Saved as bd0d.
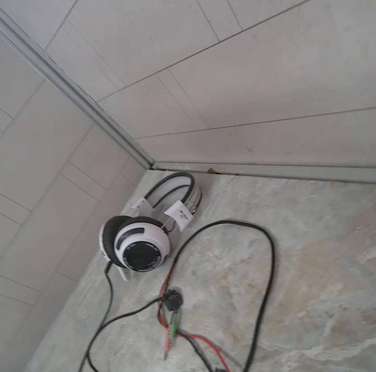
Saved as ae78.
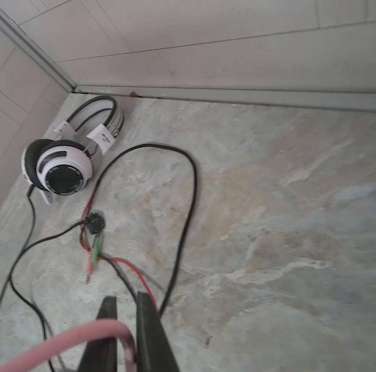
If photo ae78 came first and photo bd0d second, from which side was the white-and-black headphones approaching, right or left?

Left.

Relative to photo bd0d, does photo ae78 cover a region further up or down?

Down.

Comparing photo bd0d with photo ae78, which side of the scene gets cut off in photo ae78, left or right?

Left.

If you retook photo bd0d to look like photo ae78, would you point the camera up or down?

Down.

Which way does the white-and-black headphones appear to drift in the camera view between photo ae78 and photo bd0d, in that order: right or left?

Right.

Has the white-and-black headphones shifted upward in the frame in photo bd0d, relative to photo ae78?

No.

